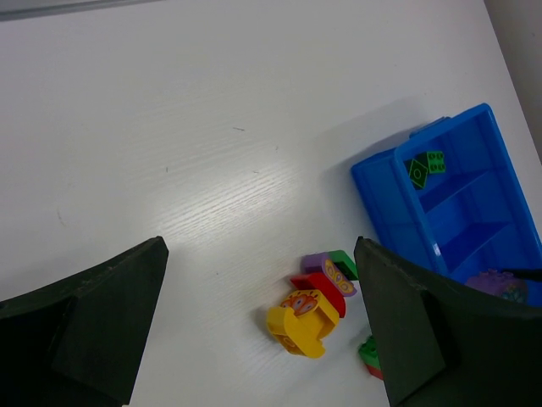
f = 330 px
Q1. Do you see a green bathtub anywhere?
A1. no

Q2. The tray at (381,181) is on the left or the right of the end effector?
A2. Right, no doubt.

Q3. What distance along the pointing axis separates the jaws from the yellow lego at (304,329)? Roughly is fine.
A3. 3 centimeters along the approach axis.

